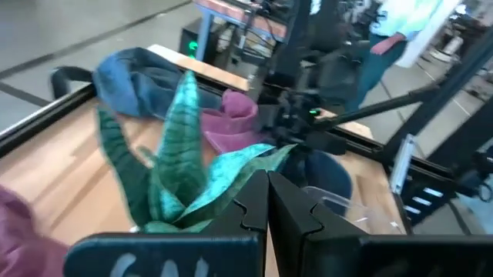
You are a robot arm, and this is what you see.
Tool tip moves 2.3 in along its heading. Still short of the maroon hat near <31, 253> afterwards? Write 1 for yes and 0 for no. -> 1
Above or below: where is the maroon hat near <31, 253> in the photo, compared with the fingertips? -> The maroon hat near <31, 253> appears below the fingertips in the photo.
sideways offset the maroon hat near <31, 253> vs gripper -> That's 9.3 in to the left.
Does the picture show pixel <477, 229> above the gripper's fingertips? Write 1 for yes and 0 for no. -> 0.
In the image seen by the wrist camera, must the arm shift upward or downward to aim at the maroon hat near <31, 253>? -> Down from the camera's view.
